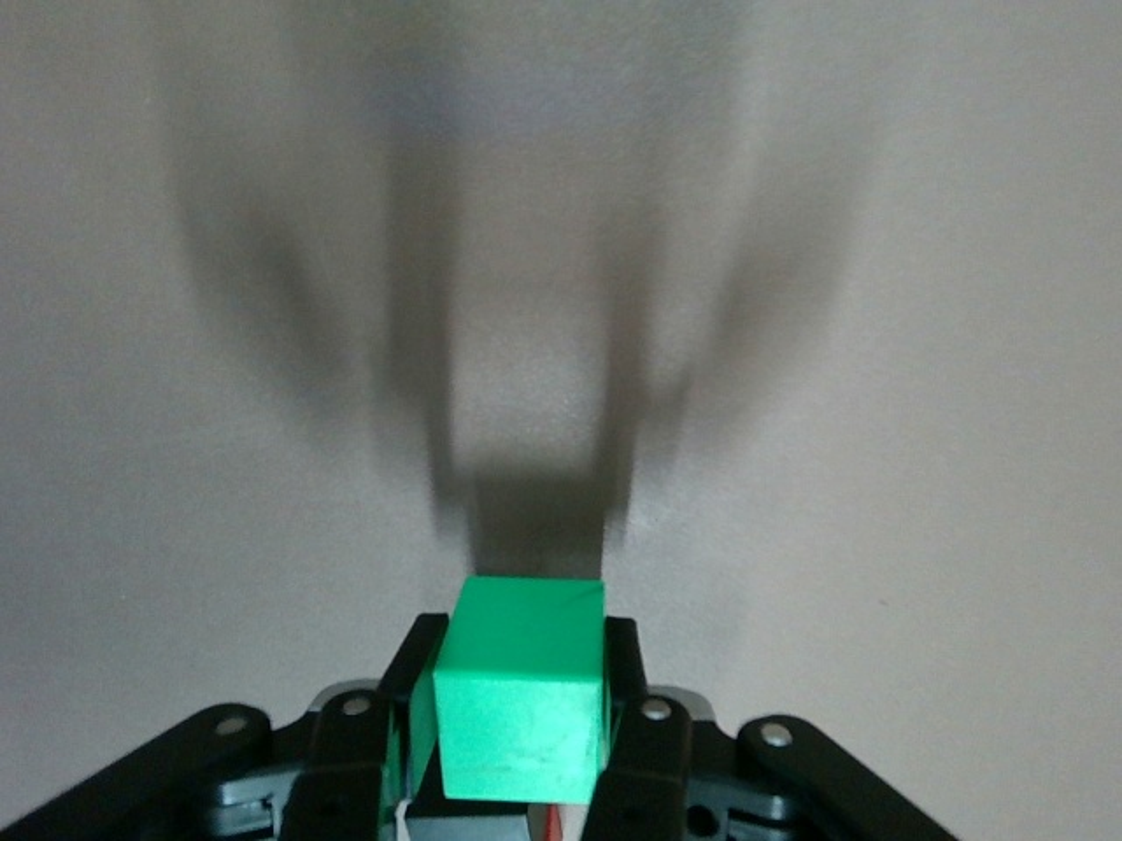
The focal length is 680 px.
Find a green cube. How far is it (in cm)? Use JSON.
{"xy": [519, 664], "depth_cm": 12.9}
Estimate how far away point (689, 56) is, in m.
0.134
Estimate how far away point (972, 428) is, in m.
0.162
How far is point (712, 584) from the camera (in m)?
0.186
